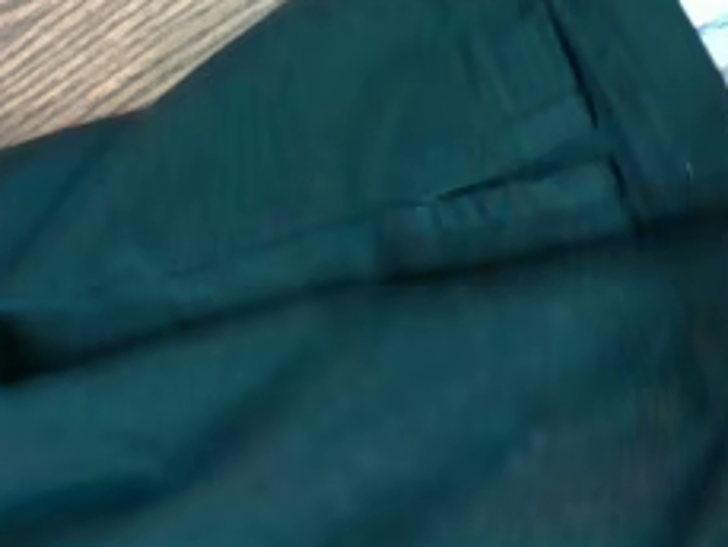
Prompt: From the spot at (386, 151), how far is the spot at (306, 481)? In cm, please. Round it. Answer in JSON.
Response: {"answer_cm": 10}

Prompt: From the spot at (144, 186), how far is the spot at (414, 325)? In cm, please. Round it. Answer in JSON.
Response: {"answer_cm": 8}

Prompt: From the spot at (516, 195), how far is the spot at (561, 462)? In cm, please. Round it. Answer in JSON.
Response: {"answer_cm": 7}

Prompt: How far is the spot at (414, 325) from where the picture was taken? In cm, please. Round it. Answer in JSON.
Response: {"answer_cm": 26}

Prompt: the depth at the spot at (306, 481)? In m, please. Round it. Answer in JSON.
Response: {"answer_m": 0.29}

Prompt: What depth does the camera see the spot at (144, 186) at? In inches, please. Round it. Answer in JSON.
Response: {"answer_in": 11}

